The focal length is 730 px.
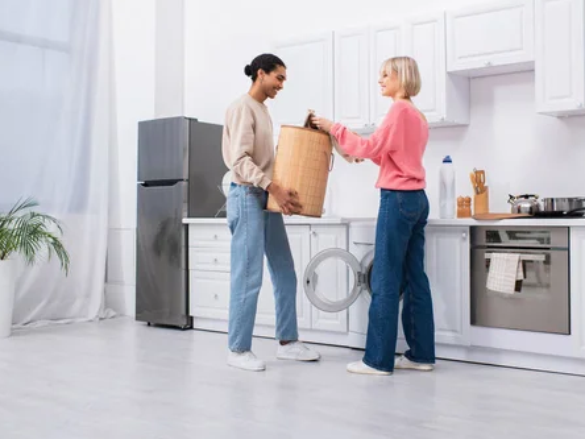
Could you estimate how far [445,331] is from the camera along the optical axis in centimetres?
391

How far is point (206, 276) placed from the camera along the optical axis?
5.11 meters

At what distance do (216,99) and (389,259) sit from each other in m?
2.87

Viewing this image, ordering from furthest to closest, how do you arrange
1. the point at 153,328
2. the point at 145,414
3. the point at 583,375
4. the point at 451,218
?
the point at 153,328 > the point at 451,218 > the point at 583,375 > the point at 145,414

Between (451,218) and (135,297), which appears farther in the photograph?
(135,297)

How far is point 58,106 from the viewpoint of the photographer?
5616mm

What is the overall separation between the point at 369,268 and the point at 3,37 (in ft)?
10.5

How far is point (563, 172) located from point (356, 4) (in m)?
1.90

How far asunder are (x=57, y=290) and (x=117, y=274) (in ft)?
1.80

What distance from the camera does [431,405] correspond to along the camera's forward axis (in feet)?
9.74

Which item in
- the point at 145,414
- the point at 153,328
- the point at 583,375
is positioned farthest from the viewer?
the point at 153,328

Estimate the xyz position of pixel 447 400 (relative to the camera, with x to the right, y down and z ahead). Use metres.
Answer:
(0.65, 0.76, 3.05)

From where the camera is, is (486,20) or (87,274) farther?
(87,274)

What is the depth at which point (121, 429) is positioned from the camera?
270 cm

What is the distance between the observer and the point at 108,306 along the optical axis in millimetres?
6048

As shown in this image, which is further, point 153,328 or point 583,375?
point 153,328

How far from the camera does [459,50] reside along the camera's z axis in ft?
13.7

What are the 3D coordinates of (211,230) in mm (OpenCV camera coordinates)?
(-559, 72, 5069)

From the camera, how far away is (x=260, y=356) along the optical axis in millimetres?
4094

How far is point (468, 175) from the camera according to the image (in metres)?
4.47

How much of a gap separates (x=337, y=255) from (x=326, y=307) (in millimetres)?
307

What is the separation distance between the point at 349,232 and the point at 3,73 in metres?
2.84

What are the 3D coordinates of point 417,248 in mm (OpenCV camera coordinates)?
(627, 146, 3635)
